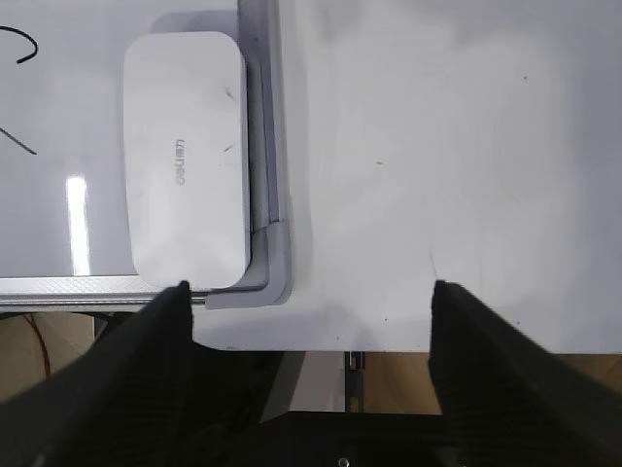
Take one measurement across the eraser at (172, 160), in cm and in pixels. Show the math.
True size: about 6.4 cm
Endpoints: (123, 162), (246, 159)
Apparent size = sqrt((246 - 123)^2 + (162 - 159)^2) = 123 px
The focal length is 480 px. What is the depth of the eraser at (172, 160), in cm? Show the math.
Distance = focal length * true size / apparent size = 480 * 6.4 / 123 = 25.0 cm
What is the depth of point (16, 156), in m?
0.289
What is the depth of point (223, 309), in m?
0.297
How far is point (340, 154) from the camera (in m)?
0.278
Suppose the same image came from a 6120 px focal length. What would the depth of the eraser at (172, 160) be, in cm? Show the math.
Distance = focal length * true size / apparent size = 6120 * 6.4 / 123 = 318.4 cm
